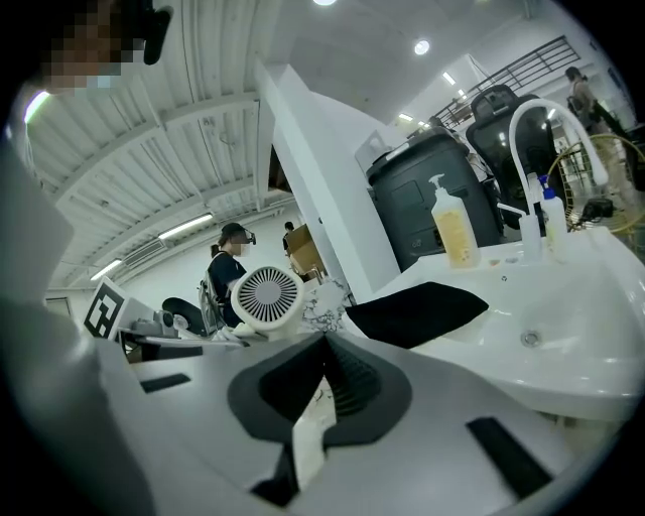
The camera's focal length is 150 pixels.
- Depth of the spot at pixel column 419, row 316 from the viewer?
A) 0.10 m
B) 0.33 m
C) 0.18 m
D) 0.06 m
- B) 0.33 m
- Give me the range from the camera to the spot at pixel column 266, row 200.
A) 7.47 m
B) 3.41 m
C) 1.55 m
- B) 3.41 m
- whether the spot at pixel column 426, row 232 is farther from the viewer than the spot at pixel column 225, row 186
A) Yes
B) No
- B) No
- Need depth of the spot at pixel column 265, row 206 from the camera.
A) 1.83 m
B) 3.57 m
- B) 3.57 m
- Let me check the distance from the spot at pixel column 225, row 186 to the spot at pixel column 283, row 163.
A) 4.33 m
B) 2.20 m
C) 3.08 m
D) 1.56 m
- D) 1.56 m
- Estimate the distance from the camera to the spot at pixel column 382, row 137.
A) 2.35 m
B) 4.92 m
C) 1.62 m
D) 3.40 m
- C) 1.62 m
